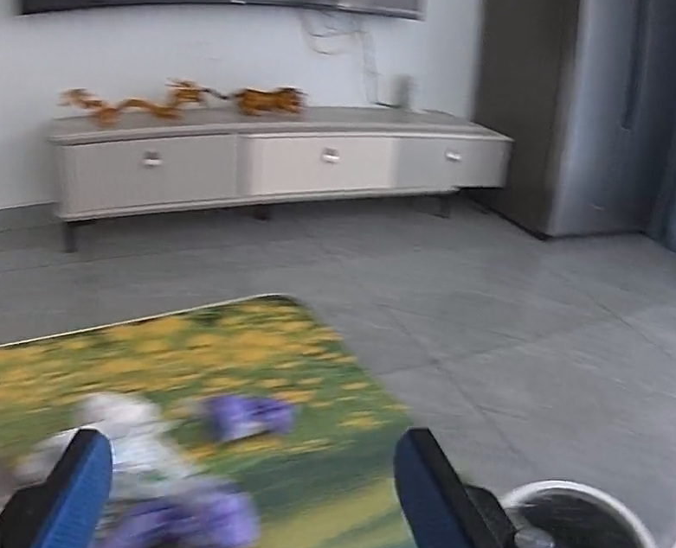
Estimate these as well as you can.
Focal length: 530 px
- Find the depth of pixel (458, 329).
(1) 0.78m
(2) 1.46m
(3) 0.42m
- (2)
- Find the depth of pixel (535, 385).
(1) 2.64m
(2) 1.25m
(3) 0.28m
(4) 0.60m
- (2)
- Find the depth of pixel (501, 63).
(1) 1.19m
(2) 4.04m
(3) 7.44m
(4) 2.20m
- (4)
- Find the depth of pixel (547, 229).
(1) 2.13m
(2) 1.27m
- (1)
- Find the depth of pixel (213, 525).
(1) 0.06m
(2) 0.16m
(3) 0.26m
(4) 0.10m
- (3)
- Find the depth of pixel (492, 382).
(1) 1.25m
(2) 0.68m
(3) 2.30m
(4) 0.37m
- (1)
